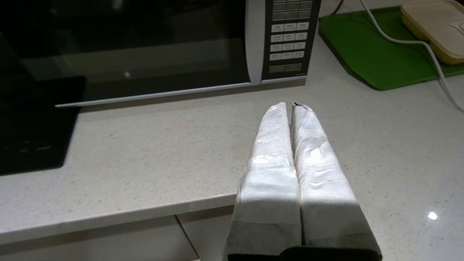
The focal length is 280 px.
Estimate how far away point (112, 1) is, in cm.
38.8
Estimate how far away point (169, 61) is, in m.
0.487
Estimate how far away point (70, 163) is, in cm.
48.4
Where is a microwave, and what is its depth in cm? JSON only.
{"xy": [161, 33], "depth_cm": 44.3}
